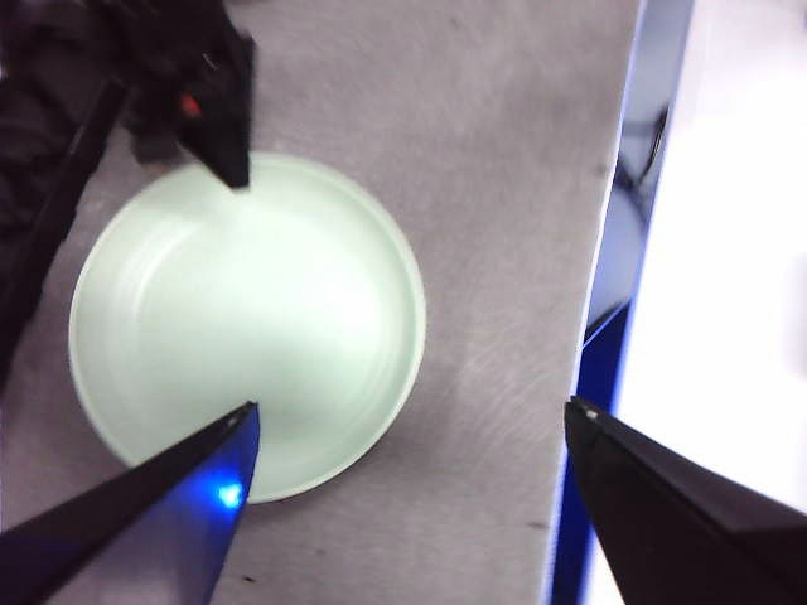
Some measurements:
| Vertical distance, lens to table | 33.3 cm |
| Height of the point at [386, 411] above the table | 1.8 cm |
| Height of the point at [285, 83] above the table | 0.0 cm |
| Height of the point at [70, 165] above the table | 1.6 cm |
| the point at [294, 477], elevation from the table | 1.8 cm |
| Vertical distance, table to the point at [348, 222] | 1.7 cm |
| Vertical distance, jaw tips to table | 20.0 cm |
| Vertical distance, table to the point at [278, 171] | 2.9 cm |
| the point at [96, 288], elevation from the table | 1.8 cm |
